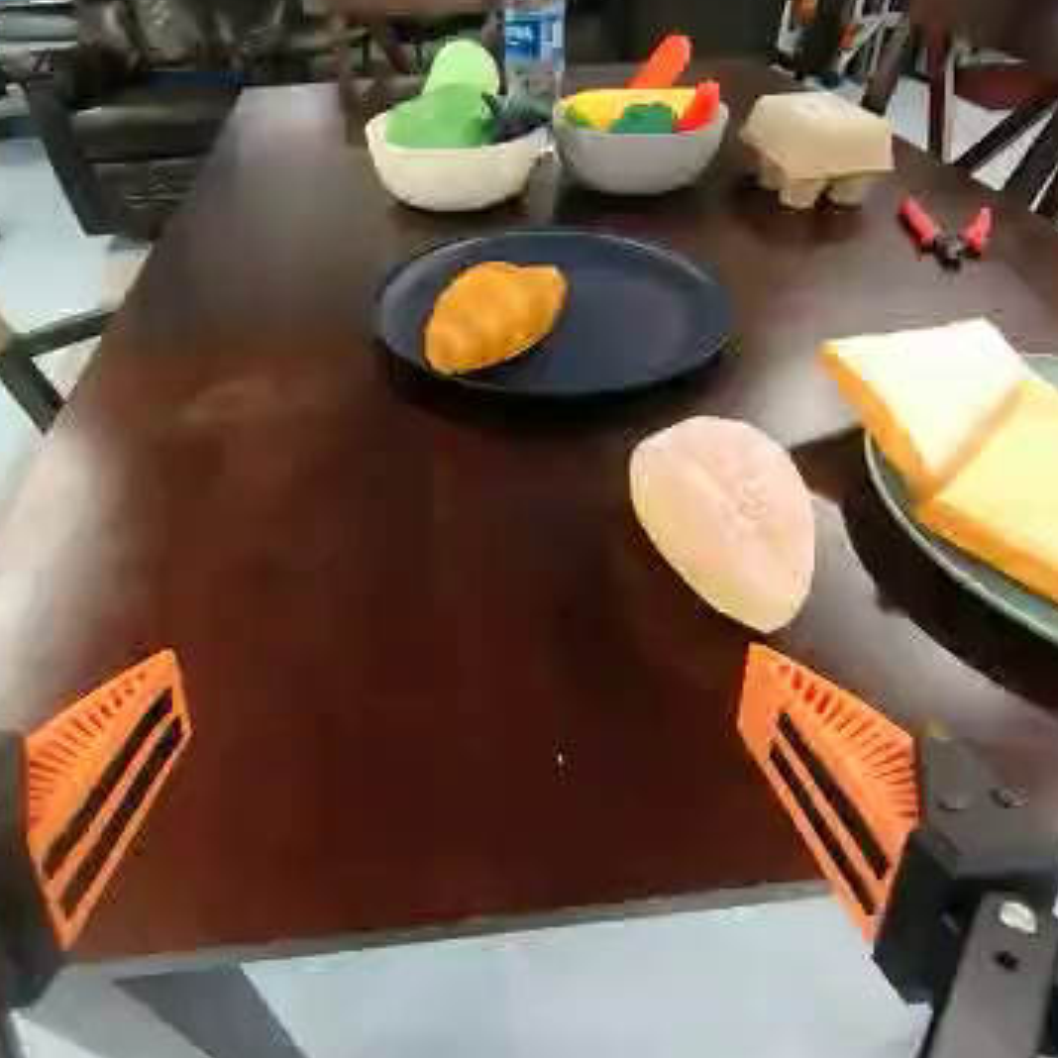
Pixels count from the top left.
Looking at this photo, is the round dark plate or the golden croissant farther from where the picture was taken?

The round dark plate.

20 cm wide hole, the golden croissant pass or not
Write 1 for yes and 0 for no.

1

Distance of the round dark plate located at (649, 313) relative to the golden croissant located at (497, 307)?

13.8 cm.

